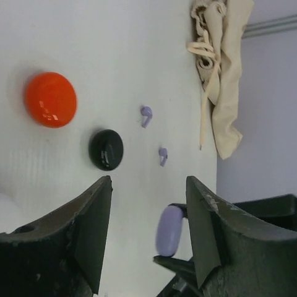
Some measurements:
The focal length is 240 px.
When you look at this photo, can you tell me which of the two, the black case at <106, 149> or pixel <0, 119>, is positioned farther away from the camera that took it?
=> The black case at <106, 149>
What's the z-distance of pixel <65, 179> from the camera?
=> 0.244 m
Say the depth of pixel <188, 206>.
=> 0.128 m
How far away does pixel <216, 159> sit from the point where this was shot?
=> 0.799 m
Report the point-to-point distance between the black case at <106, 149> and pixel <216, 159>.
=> 0.596 m
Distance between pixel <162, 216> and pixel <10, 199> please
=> 0.129 m
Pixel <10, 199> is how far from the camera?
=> 0.182 m
